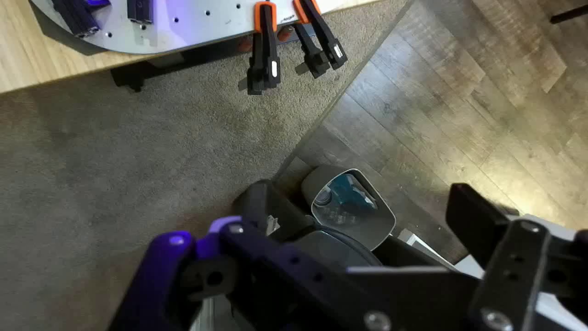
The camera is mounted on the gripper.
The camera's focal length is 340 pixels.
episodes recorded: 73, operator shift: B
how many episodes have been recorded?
73 episodes have been recorded.
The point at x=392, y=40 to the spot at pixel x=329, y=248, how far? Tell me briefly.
About 91.2cm apart.
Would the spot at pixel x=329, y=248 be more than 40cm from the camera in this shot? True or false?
true
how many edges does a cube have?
A cube has 12 edges.
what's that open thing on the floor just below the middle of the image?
It's a grey trash bin with some rubbish in it.
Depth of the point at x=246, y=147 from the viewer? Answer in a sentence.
It's 121.2cm away.
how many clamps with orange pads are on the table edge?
Two.
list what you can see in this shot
A wooden table with a metal plate clamped to it, black clamps with orange pads, carpet, wood-look flooring, a bin, and the dark gripper in front.
